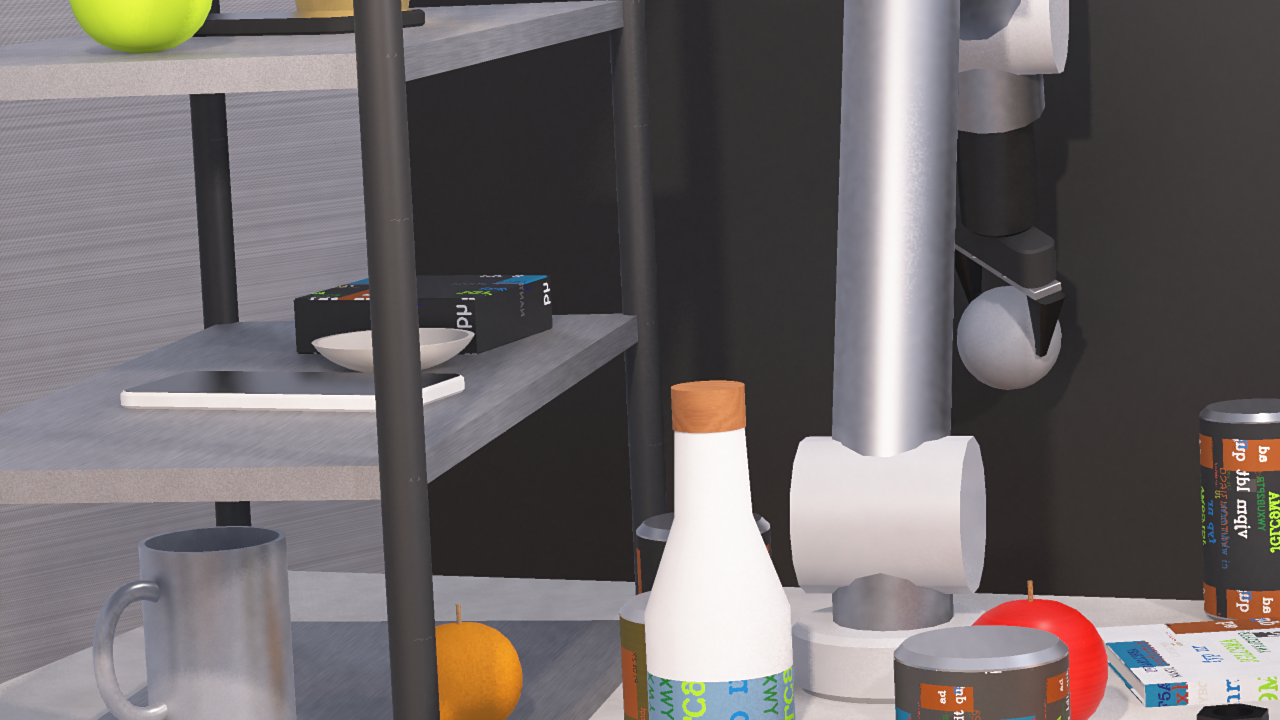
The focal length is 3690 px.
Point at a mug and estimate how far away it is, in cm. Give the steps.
Position in the image: (206, 627)
Edges: (96, 623), (290, 623)
Span in pixels = 290 − 96 = 194 px
Actual span ≈ 9.7 cm
Depth = focal length × actual span ÷ span in pixels = 3690 × 9.7 ÷ 194 = 184.5 cm
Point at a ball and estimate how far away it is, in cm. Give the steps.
Position in the image: (1003, 340)
Edges: (966, 308), (1046, 372)
Span in pixels = √((1046 − 966)² + (372 − 308)²) = 102 px
Actual span ≈ 6.5 cm
Depth = focal length × actual span ÷ span in pixels = 3690 × 6.5 ÷ 102 = 235.1 cm
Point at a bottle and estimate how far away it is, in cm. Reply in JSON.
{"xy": [716, 578], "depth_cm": 148.6}
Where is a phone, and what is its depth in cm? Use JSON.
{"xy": [275, 391], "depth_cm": 177.3}
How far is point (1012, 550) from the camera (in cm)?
246.0
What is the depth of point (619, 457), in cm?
255.9
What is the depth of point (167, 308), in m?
4.38
